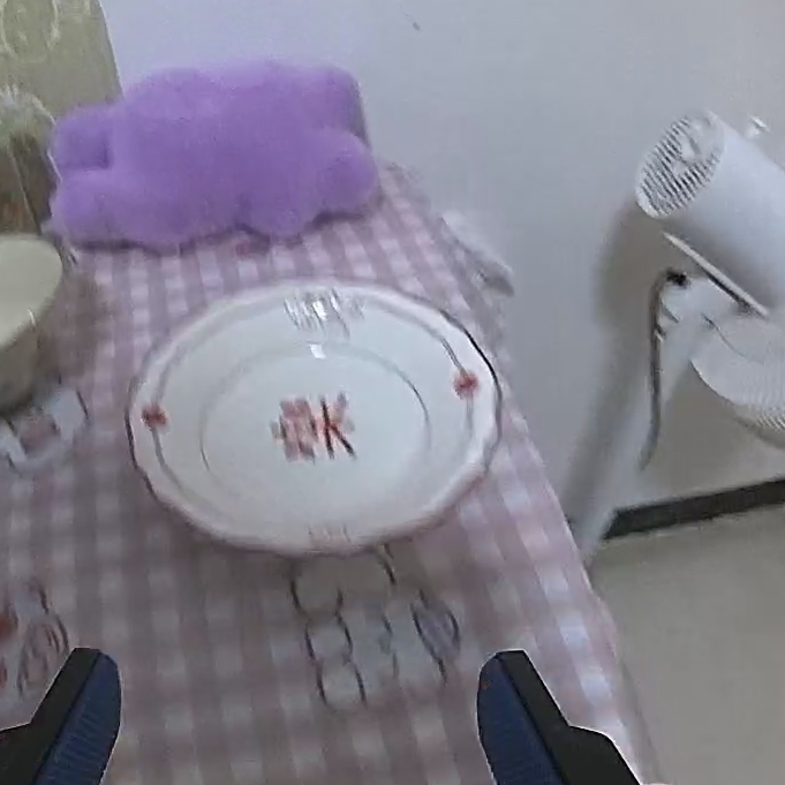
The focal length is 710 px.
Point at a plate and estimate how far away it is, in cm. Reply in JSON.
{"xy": [304, 419], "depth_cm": 36.0}
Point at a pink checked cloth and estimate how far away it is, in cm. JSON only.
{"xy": [311, 694], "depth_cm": 27.7}
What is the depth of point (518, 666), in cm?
10.1
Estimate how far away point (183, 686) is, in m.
0.284
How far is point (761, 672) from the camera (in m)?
0.934
